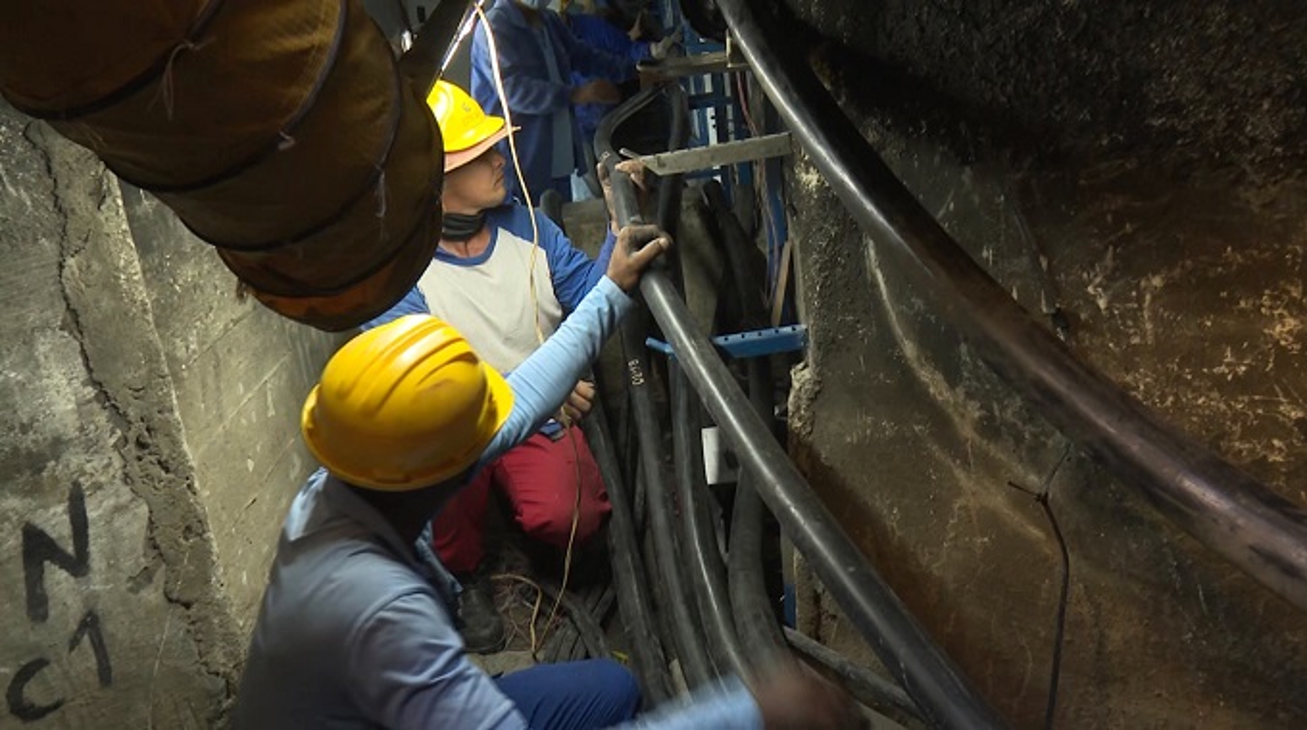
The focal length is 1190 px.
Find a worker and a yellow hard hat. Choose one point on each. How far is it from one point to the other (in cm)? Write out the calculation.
Worker: at (504, 339), depth ≈ 267.4 cm
Yellow hard hat: at (404, 406), depth ≈ 159.0 cm
Gap across the image ≈ 11.3 cm
Depth gap = 267.4 - 159.0 = 108.4 cm
Straight-line distance = √(gap across the image² + depth gap²) = √(11.3² + 108.4²) = 109.0 cm
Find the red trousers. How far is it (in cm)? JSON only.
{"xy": [527, 496], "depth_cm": 275.6}
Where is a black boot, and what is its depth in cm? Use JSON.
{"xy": [479, 615], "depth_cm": 266.4}
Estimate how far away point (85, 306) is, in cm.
188.4
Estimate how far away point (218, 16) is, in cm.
112.4
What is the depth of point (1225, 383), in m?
1.42
